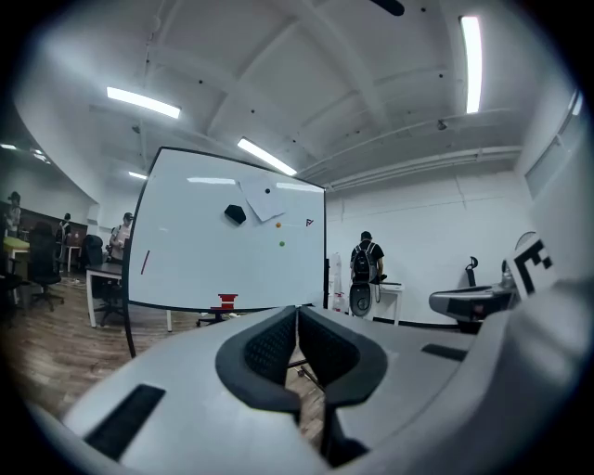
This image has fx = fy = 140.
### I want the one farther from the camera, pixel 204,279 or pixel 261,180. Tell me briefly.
Pixel 261,180 lies farther out.

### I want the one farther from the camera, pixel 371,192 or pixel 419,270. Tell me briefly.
Pixel 371,192 lies farther out.

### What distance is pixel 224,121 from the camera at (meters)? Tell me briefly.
About 2.23 metres from the camera.

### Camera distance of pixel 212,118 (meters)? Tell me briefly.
2.11 metres, roughly.

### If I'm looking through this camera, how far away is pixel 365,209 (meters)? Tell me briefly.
The depth is 3.03 metres.

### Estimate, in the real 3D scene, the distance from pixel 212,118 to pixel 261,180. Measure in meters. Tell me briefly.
Roughly 2.88 metres in a straight line.

